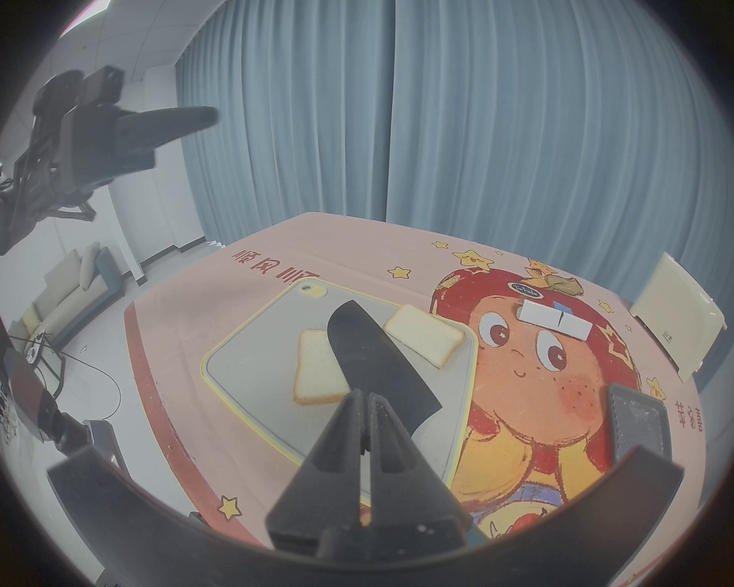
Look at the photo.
Q: Would pulling the grey cutting board near (250,367) to the left bring it closer to the centre of the photo?
A: No
Q: Moving the grey cutting board near (250,367) which way, right or left, would make it more off-centre in the picture?
A: Left
